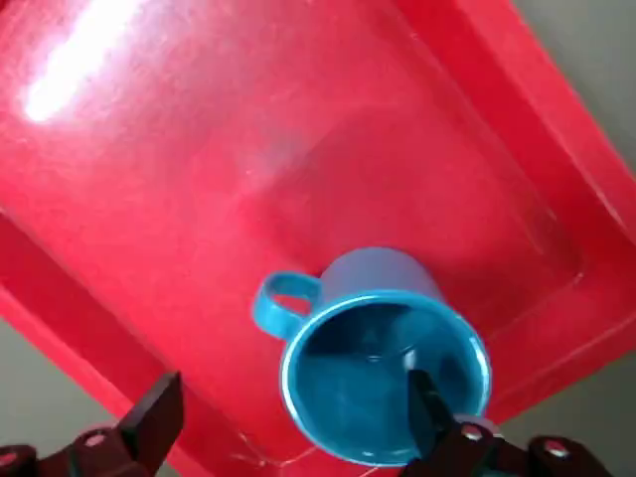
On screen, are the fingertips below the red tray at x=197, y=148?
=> Yes
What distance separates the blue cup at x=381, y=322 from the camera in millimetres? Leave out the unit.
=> 203
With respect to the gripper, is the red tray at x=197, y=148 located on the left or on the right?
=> left
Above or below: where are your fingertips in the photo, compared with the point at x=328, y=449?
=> Above
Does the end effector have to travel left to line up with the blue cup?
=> No
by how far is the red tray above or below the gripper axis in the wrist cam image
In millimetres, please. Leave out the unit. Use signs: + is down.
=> -95
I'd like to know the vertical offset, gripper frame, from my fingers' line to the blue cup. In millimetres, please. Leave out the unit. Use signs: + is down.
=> -6
